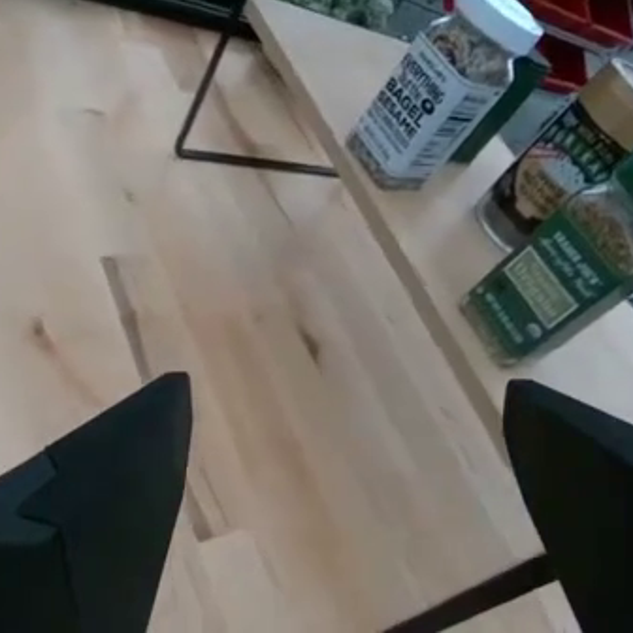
Q: Between the lid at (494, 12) and the green-lidded jar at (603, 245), which would min() with key set to pixel x return, the lid or the green-lidded jar?
A) the green-lidded jar
B) the lid
A: B
Q: If air were blown at the green-lidded jar from the photo's middle outward, which way would the green-lidded jar be pushed, right or left?
A) right
B) left
A: A
Q: Tapping the lid on its left edge sends it which way, toward the centre or away from the centre of the image?
A) toward the centre
B) away from the centre
A: B
